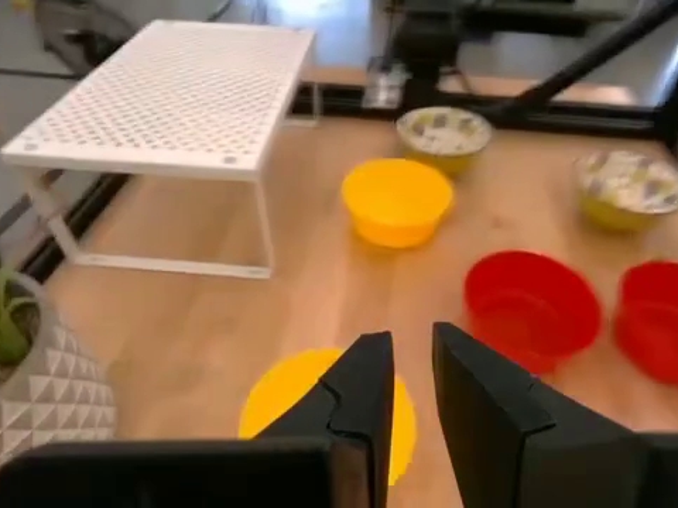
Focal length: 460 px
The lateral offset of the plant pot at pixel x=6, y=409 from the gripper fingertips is 20.2 cm to the left.
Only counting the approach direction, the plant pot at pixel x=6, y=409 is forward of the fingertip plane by 10.3 cm.
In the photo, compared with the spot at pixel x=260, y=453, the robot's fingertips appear higher.
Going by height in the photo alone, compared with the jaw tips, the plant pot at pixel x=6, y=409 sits lower.
